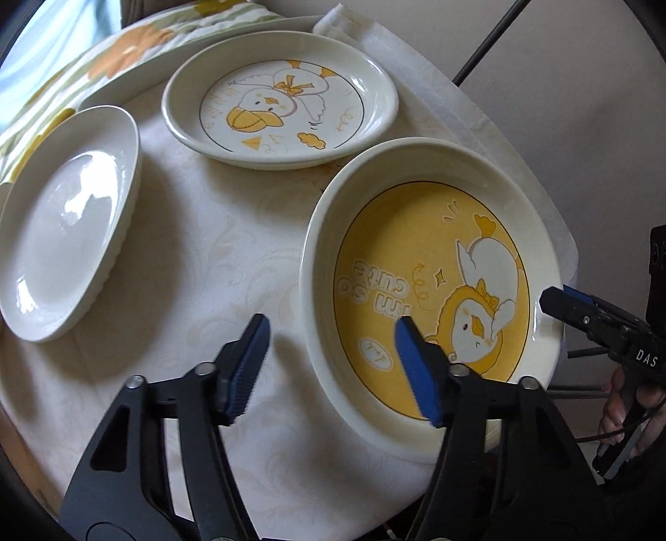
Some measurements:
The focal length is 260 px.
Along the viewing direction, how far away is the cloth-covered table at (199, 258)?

11.0cm

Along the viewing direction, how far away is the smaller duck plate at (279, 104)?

14.6cm

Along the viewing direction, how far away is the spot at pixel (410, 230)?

14.0cm

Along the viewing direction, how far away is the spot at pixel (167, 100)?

10.7cm

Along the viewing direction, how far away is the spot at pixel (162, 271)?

10.4cm

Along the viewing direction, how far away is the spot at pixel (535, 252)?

13.9cm

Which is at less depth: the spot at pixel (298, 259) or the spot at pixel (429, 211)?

The spot at pixel (298, 259)

